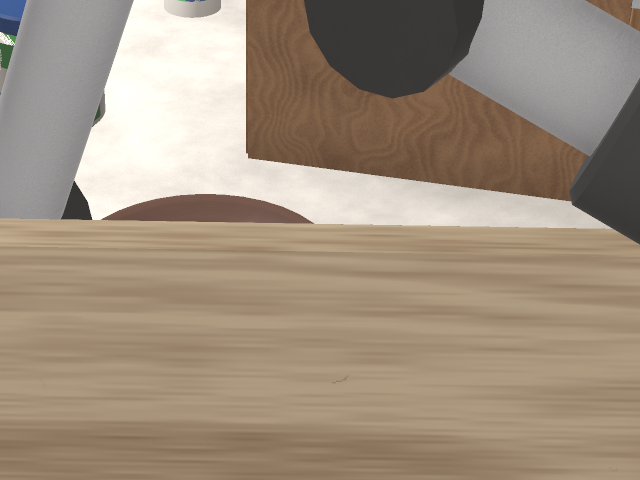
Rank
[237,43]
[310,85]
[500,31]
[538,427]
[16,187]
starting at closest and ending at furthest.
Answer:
[500,31] < [538,427] < [16,187] < [310,85] < [237,43]

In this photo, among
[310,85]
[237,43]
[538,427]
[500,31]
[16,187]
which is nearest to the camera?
[500,31]

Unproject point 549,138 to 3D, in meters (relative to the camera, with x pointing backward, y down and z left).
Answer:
(-1.121, -0.071, -0.160)

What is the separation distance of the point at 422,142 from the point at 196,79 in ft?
0.78

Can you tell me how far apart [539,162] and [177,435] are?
1.837 feet

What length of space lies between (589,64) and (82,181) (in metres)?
0.72

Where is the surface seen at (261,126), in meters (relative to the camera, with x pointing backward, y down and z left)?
(-1.170, -0.082, 0.043)

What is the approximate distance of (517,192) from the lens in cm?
114.8

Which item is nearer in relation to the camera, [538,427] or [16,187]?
[538,427]

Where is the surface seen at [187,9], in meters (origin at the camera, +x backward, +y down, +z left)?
(-1.402, -0.201, 0.115)

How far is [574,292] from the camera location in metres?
0.60

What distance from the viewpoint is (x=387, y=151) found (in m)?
1.16

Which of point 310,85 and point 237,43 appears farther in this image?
point 237,43

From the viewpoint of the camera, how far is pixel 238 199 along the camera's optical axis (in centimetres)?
109.1

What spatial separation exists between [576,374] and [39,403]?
0.21 m

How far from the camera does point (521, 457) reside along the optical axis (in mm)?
636

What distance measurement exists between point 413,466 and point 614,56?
0.743ft

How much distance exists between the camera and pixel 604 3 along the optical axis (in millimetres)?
1062

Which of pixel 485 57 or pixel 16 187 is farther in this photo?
pixel 16 187

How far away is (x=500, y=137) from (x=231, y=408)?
1.799 ft

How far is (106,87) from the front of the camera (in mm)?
1283

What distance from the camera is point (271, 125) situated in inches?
45.96

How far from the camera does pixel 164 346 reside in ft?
2.00
